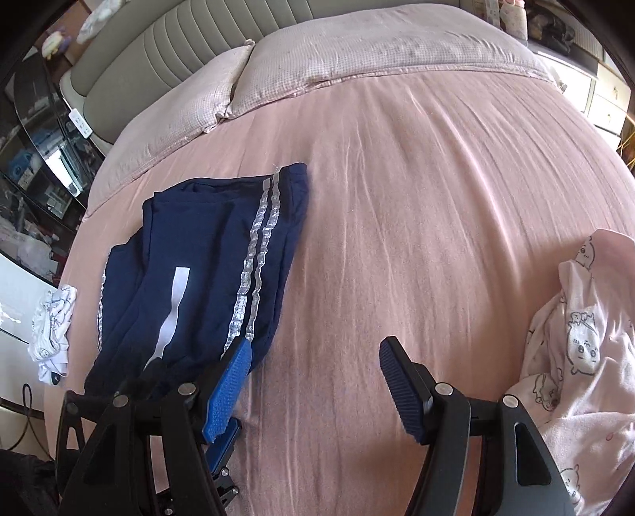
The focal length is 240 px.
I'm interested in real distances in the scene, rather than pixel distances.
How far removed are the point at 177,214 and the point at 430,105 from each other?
1.159ft

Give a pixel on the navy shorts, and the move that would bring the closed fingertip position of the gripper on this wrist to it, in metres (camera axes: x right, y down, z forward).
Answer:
[206,270], offset (-0.114, -0.041, 0.102)

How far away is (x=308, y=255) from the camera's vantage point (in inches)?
7.83

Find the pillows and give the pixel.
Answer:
(318,52)

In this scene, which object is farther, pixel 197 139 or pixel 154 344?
pixel 197 139

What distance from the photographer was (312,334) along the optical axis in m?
0.171

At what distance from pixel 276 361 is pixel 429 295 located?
0.120m

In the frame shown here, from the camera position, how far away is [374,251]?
0.586ft

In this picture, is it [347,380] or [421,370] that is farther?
[347,380]

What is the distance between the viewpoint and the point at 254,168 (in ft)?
0.933

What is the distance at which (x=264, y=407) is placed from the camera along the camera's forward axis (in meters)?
0.161

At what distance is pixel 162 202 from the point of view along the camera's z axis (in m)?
0.267

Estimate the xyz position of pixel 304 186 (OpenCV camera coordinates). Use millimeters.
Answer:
(-13, -85, 224)

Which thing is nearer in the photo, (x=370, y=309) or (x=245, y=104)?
(x=370, y=309)

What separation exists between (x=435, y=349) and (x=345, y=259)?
93mm

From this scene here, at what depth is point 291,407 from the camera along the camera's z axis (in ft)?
0.506

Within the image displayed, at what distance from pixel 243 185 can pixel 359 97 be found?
220 mm

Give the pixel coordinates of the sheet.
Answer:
(397,199)

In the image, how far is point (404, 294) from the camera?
0.159m

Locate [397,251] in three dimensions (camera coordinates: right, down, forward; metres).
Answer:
(0.058, -0.017, 0.173)
